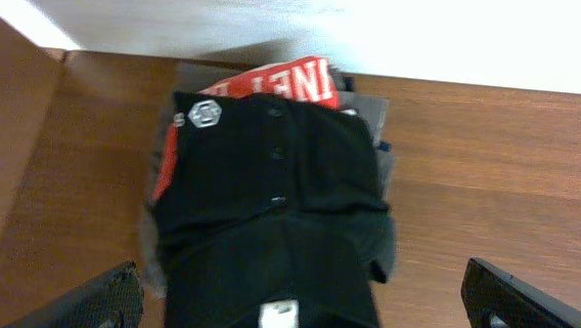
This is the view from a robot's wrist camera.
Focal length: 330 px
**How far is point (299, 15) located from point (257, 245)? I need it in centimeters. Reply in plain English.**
My estimate is 25.9 cm.

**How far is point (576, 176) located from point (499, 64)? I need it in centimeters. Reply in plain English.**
My estimate is 17.6 cm.

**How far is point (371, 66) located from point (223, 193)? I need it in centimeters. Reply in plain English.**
My estimate is 28.8 cm.

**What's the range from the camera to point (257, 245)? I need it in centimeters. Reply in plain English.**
Approximately 25.6 cm.

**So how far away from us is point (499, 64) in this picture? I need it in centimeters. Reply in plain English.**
It's roughly 40.1 cm from the lens.

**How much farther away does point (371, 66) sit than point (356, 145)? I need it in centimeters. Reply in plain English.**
Close to 13.4 cm.

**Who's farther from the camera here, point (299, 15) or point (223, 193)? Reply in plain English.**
Point (299, 15) is more distant.

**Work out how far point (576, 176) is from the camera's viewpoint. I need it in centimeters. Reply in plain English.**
Looks like 40.6 cm.

